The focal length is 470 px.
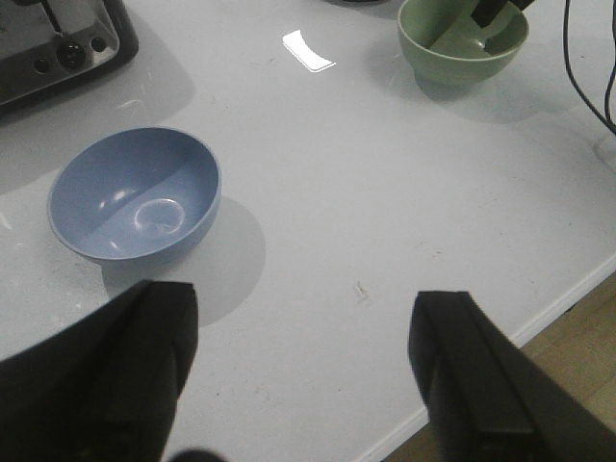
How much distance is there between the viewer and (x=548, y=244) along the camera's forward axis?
396mm

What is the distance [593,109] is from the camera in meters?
0.484

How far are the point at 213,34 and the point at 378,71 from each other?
0.679 feet

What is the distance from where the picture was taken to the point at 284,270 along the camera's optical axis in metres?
0.383

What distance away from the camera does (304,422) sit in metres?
0.318

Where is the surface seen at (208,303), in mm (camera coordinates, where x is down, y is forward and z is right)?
(73, 368, -78)

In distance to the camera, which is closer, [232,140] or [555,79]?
[232,140]

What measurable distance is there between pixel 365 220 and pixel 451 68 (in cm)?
18.1

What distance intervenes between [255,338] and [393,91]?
30.0 cm

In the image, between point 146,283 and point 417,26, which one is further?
point 417,26

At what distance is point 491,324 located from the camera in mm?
96

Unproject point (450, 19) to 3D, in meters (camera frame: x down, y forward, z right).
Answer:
(-0.211, 0.529, 0.158)

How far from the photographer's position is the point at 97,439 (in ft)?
0.241

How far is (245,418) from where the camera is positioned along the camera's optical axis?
0.319m

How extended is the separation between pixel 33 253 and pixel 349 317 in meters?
0.268

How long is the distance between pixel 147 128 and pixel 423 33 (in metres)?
0.317

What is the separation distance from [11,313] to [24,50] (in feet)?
0.826

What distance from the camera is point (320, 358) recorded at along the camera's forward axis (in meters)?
0.342

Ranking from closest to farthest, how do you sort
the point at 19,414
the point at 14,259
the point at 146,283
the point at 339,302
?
the point at 19,414 → the point at 146,283 → the point at 339,302 → the point at 14,259

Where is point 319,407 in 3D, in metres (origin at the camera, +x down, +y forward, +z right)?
(0.135, 0.323, 0.007)

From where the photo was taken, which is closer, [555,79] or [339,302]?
[339,302]

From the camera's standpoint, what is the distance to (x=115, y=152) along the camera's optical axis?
40.6 cm

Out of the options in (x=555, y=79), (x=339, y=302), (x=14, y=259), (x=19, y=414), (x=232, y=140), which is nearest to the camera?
(x=19, y=414)
